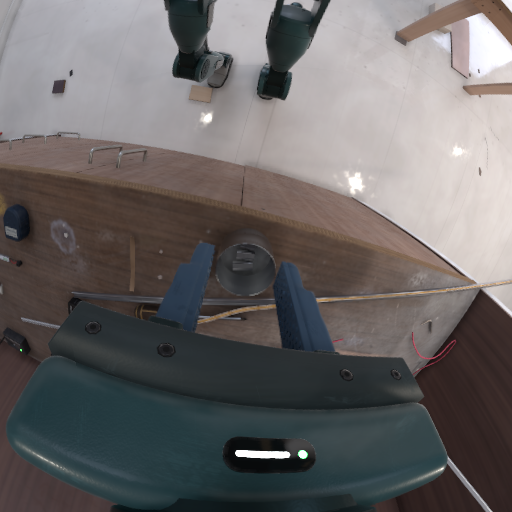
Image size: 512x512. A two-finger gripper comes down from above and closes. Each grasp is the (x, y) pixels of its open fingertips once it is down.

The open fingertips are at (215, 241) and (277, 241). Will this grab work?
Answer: Yes

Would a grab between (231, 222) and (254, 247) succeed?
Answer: No

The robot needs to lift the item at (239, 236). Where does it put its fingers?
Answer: [[215, 239], [277, 241]]

